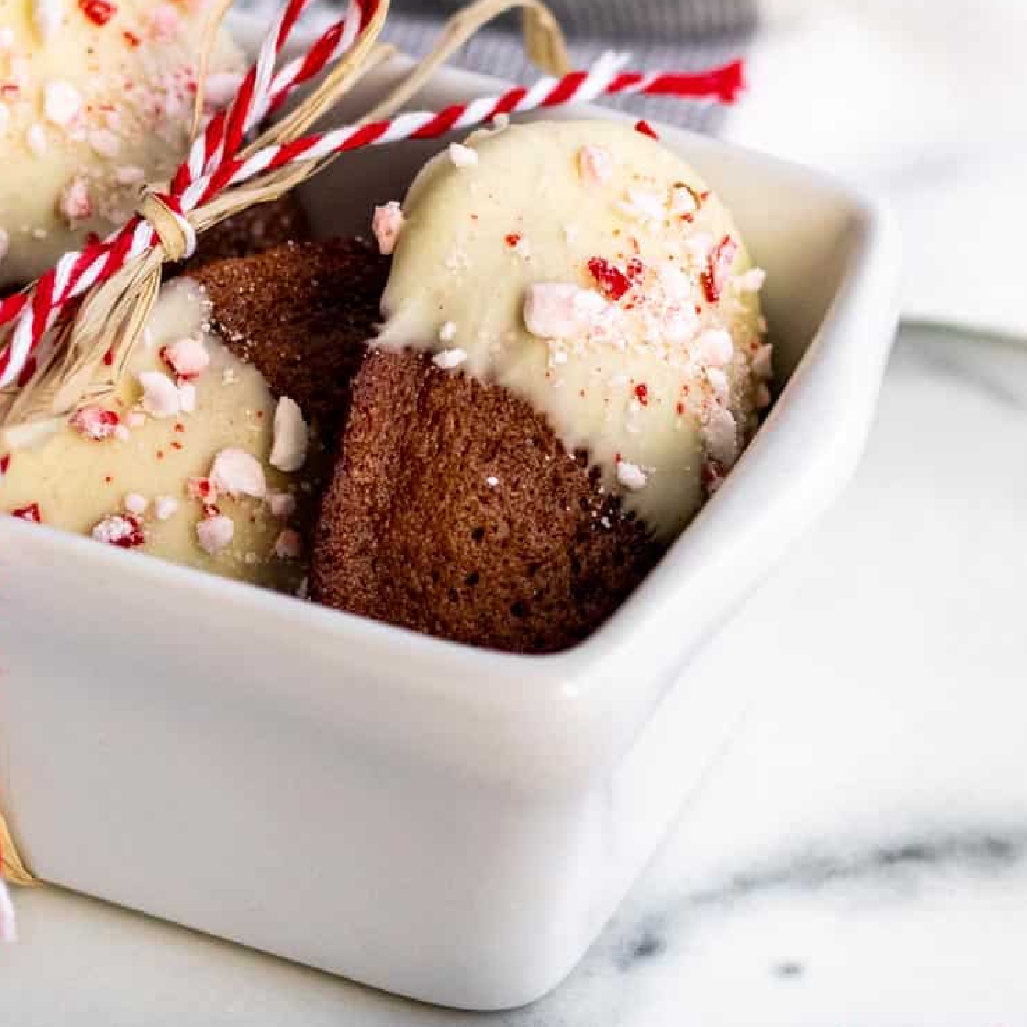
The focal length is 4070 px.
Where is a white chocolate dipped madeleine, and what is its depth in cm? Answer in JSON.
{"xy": [544, 385], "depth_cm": 46.6}
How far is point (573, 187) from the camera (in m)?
0.475
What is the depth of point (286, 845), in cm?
46.6
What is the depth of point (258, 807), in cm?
46.3
